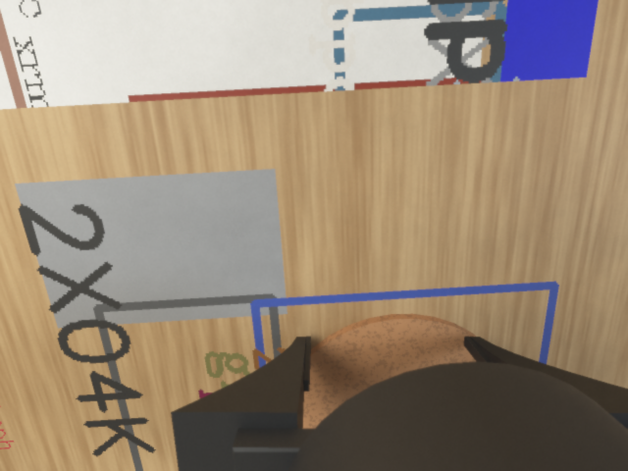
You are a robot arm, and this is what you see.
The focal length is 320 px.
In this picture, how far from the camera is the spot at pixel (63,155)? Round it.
Around 11 cm.
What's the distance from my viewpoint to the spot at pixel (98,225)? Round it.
Depth: 12 cm.
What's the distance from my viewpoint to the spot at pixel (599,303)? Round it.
I'd say 13 cm.
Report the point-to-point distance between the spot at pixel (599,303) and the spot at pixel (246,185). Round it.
15 cm
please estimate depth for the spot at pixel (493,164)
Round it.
Somewhere near 11 cm.
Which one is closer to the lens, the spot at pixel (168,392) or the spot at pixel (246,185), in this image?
The closer one is the spot at pixel (246,185).
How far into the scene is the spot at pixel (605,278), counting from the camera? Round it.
The depth is 13 cm.
